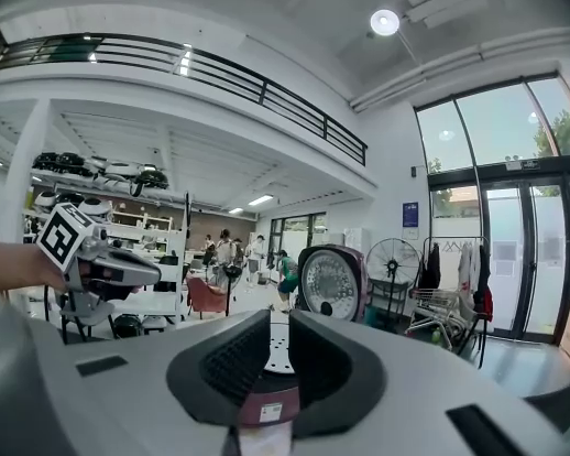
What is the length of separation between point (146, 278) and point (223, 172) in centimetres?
364.4

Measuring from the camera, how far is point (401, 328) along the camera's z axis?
2.163m

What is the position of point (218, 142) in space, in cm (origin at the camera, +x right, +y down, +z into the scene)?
(-103.1, -133.4, 233.2)

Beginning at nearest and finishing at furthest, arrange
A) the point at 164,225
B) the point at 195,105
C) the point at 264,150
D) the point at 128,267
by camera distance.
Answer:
1. the point at 128,267
2. the point at 195,105
3. the point at 264,150
4. the point at 164,225

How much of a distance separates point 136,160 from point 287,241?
15.797 feet

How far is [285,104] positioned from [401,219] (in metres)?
2.929

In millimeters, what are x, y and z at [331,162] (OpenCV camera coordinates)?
(765, -1072, 2580)

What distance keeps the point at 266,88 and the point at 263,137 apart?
1097 mm

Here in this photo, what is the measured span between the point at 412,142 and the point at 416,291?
283.6cm

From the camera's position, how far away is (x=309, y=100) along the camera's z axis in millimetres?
2870

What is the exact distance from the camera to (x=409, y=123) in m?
2.749

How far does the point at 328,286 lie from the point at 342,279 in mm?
69

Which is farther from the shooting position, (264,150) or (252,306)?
(252,306)

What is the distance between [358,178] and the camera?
297.5cm

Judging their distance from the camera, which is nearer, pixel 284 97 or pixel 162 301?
pixel 162 301

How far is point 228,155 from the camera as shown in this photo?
2.746 metres

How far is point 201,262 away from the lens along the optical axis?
182.58 inches

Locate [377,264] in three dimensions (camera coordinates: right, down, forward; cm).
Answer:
(183.6, 72.2, 300.9)

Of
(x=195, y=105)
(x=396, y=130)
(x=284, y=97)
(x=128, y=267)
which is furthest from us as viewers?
(x=396, y=130)

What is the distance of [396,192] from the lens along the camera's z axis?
2.935 metres

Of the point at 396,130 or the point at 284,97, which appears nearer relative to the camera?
the point at 284,97

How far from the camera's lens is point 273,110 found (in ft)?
7.645

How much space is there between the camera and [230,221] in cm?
564.2
